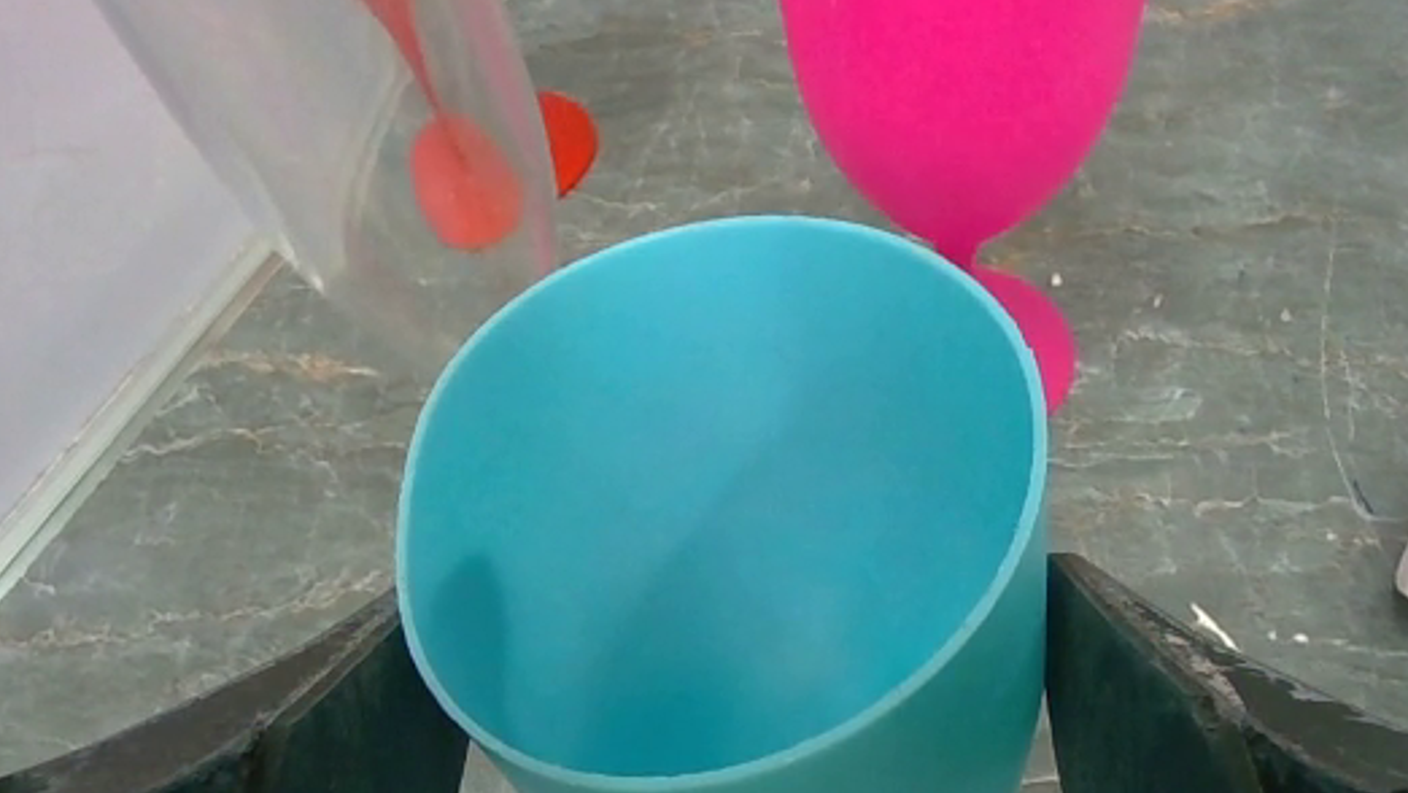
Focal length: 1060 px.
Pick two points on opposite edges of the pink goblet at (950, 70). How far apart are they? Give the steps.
Actual span ≈ 7.4 cm
Endpoints: (785, 37), (1115, 104)
Span in the image = √((1115 − 785)² + (104 − 37)²) = 337 px
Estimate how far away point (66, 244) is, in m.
0.403
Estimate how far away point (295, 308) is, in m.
0.389
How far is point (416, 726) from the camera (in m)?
0.120
